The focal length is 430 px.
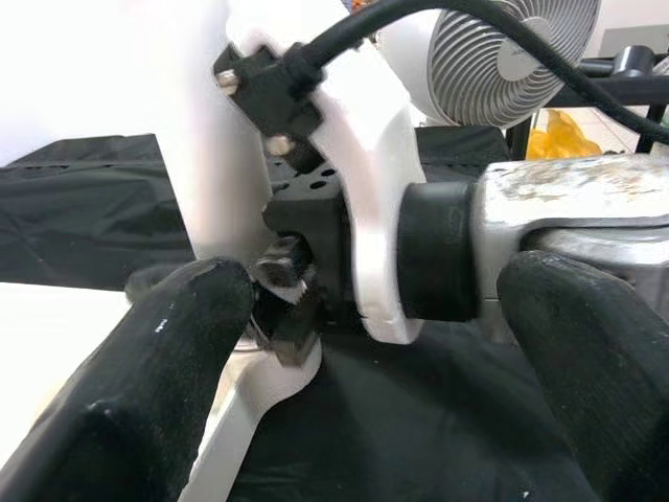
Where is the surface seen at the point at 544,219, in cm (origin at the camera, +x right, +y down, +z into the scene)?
(5.4, -0.9, 10.8)

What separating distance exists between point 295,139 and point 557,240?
74 millimetres

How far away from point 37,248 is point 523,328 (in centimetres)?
34.2

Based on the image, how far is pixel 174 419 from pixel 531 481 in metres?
0.135

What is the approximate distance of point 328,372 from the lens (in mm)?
198

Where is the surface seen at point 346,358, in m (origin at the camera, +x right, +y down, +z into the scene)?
(0.006, 0.050, 0.204)

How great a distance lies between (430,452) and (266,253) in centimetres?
9.7

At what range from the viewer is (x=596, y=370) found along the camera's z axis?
0.218ft

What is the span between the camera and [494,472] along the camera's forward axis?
0.151 meters

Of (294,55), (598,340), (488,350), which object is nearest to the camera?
(598,340)

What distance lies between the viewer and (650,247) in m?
0.096

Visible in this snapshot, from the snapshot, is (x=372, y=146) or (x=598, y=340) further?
(x=372, y=146)

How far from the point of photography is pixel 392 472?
6.17 inches

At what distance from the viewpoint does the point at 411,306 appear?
0.139 metres

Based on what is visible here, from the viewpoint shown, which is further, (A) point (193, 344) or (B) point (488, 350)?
(B) point (488, 350)

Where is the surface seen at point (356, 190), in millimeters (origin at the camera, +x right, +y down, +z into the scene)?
(6, -17, 119)

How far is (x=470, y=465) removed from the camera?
15.4 centimetres

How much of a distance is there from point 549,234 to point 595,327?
0.047 metres

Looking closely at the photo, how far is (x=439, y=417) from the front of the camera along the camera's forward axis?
171mm

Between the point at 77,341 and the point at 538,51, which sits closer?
the point at 538,51

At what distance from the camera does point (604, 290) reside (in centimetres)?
6.9

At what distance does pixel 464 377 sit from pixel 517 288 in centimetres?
10.5

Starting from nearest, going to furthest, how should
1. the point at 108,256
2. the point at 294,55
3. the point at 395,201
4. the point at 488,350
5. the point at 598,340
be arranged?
the point at 598,340 → the point at 294,55 → the point at 395,201 → the point at 488,350 → the point at 108,256
